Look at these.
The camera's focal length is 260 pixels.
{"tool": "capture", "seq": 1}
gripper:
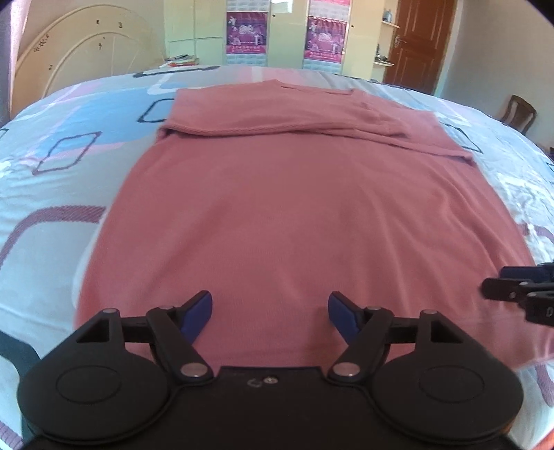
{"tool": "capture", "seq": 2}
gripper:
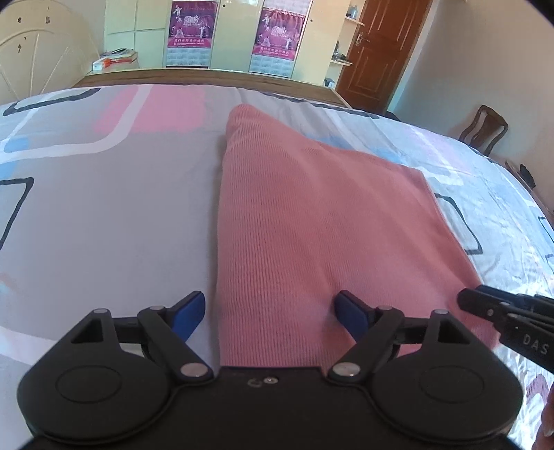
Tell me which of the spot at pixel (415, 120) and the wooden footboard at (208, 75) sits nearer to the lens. The wooden footboard at (208, 75)
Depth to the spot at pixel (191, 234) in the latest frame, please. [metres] Around 0.188 m
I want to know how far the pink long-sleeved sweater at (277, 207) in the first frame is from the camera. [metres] Around 0.219 m
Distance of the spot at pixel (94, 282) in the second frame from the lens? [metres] Around 0.144 m
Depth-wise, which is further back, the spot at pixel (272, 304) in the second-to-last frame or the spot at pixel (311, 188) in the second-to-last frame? The spot at pixel (311, 188) in the second-to-last frame
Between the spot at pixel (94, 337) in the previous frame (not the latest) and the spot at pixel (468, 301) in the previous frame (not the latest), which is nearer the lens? The spot at pixel (94, 337) in the previous frame (not the latest)
